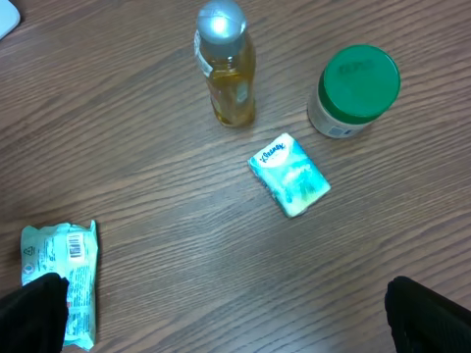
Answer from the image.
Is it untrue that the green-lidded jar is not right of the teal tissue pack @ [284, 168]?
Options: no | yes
yes
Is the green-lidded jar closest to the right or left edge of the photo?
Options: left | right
right
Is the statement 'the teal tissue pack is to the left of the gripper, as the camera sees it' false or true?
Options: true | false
false
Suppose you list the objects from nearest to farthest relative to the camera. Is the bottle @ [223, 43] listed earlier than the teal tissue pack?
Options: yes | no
yes
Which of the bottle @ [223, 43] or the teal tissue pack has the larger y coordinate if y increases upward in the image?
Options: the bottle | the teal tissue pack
the bottle
